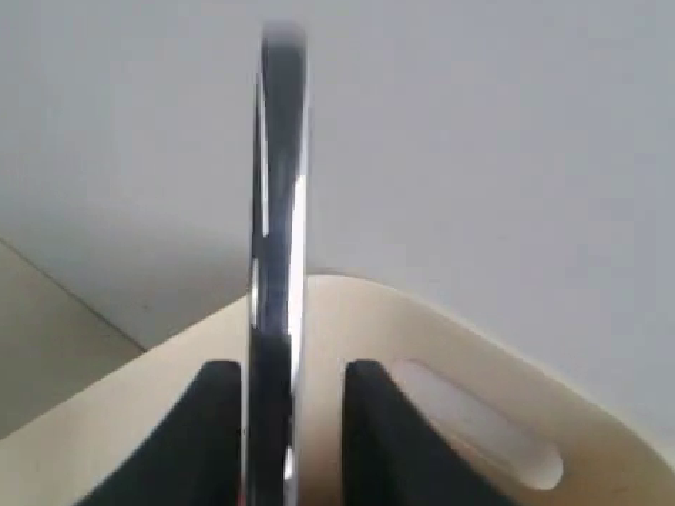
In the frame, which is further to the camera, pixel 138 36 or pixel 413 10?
pixel 138 36

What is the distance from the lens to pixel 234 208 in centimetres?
35.0

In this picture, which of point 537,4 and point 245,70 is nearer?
point 537,4

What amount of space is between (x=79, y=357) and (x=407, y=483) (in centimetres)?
39.4

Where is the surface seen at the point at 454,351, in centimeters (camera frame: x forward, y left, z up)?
(29.6, -4.8, -4.0)

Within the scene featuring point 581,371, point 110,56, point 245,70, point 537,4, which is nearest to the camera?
point 537,4

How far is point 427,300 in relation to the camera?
30.1 cm

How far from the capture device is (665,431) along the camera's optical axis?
263mm

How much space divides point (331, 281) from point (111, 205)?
0.176 meters

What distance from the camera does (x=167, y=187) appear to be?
37.5 cm

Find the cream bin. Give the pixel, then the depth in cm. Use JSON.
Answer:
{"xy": [477, 374], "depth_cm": 29.3}

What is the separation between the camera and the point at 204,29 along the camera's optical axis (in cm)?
31.2

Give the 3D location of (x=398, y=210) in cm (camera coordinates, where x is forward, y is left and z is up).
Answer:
(29.1, -2.5, 1.8)

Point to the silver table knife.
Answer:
(279, 187)

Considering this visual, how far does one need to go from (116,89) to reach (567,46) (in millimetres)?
239

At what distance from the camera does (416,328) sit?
302 millimetres

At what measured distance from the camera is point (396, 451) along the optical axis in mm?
89

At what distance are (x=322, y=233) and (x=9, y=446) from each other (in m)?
0.160

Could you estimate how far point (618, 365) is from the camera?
0.263 meters
